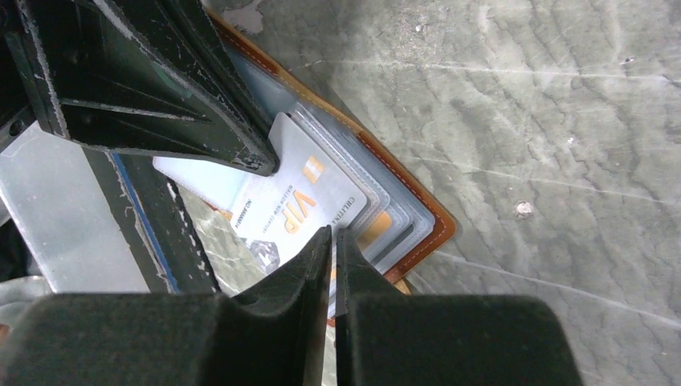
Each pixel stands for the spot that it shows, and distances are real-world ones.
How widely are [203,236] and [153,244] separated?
0.254 feet

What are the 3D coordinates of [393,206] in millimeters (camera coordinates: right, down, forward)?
(19, 6, 140)

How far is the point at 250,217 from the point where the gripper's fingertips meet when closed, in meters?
0.06

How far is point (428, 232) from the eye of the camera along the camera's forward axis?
0.14 metres

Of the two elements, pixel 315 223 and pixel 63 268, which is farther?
pixel 63 268

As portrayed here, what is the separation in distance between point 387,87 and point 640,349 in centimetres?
13.0

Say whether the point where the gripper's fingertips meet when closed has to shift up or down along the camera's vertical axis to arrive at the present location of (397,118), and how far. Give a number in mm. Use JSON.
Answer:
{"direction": "up", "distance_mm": 48}

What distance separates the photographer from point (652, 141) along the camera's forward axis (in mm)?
100

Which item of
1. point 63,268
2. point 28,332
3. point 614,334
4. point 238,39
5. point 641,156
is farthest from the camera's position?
point 63,268

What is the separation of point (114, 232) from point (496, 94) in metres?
0.37

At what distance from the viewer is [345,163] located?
143 millimetres

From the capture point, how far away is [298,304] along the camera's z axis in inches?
2.74

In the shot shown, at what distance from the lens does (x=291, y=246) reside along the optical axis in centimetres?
17.2

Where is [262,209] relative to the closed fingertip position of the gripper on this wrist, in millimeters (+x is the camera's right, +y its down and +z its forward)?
(-37, -10, 28)

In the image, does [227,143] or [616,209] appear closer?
[616,209]

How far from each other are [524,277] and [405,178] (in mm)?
59

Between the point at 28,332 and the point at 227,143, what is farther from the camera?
the point at 227,143

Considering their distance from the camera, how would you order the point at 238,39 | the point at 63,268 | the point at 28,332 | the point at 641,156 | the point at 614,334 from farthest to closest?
the point at 63,268 → the point at 238,39 → the point at 614,334 → the point at 641,156 → the point at 28,332

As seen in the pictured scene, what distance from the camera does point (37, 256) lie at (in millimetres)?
582

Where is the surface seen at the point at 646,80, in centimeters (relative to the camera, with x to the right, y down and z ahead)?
(8.3, -3.1, 9.6)

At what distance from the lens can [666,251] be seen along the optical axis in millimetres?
106

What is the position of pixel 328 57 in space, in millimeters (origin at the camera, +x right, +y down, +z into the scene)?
(-8, -57, 149)

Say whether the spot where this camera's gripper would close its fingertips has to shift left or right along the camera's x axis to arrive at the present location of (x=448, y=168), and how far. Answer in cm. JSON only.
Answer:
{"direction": "right", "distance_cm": 4.5}

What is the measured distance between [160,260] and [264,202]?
18.7 cm

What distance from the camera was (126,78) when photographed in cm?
12.7

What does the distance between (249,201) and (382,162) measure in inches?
2.95

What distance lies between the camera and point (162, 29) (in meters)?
0.11
